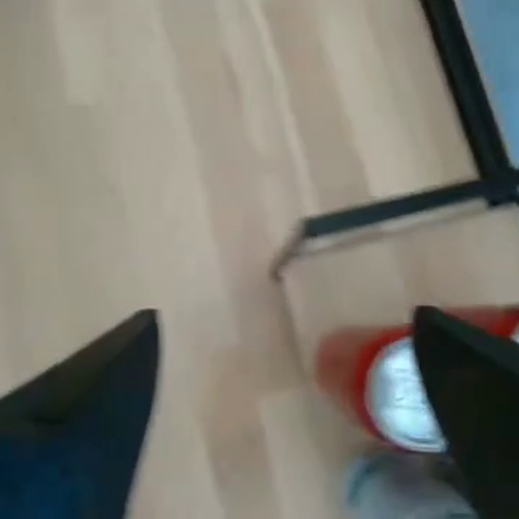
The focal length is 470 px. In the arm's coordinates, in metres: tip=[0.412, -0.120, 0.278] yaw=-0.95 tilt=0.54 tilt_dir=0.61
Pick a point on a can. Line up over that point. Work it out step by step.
Can: at (368, 375)
Spot straight below the gripper: (251, 345)
Offset right in the image ≈ 0.052 m
Offset up in the image ≈ -0.015 m
Image right, in the arm's axes = (cos(yaw), sin(yaw)) = (cos(-0.95), sin(-0.95)) = (0.582, -0.813)
Image up, in the arm's axes = (-sin(yaw), cos(yaw)) = (0.813, 0.582)
Move = offset right × image right + offset up × image up = 0.052 × (0.582, -0.813) + (-0.015) × (0.813, 0.582) = (0.018, -0.051) m
New position = tip + move = (0.412, -0.120) + (0.018, -0.051) = (0.430, -0.171) m
Length of the move = √(0.018² + (-0.051)²) = 0.054 m
Lined up to begin with (within 0.02 m)? 0.054 ≥ 0.02, so no
